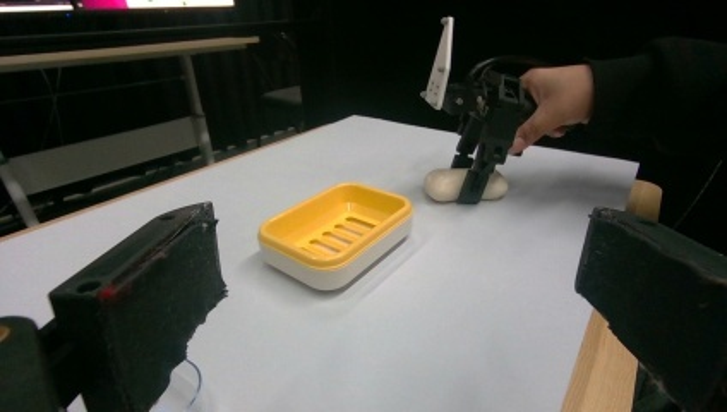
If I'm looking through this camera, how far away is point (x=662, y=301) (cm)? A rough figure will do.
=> Approximately 7 cm.
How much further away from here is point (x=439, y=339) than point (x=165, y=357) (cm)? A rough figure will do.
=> Approximately 18 cm.
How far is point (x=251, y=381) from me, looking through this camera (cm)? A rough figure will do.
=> Approximately 23 cm.
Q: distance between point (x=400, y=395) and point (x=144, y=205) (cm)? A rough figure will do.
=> Approximately 39 cm.
